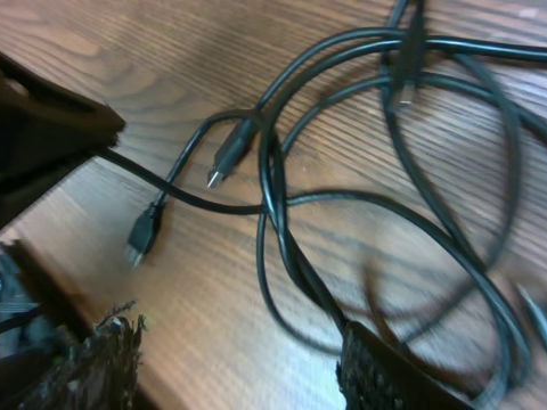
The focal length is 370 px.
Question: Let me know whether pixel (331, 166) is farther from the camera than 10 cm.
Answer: Yes.

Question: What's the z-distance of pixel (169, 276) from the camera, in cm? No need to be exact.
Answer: 24 cm.

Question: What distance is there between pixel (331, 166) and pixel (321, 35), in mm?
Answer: 62 mm.

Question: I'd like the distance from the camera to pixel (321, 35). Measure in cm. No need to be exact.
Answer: 18 cm.

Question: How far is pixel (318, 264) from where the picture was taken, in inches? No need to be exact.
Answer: 7 in.

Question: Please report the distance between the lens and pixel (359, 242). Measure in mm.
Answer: 174 mm.

